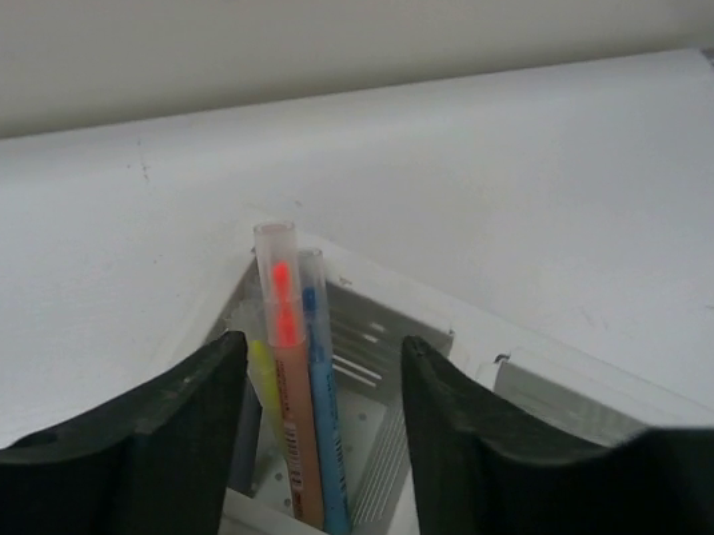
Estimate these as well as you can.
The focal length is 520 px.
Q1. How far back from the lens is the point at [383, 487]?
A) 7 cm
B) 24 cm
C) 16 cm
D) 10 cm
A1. B) 24 cm

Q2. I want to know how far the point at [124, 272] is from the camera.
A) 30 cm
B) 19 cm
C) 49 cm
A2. A) 30 cm

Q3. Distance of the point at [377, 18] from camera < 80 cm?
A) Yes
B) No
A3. A) Yes

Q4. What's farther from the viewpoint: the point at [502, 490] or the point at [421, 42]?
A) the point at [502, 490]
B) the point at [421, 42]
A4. B) the point at [421, 42]

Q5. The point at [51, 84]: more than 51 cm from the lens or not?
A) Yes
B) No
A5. B) No

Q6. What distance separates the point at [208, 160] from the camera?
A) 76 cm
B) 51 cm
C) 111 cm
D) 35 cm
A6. D) 35 cm

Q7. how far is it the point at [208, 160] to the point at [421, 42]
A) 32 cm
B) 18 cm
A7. B) 18 cm

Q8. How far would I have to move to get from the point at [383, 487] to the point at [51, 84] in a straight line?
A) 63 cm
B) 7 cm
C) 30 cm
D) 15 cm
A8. C) 30 cm

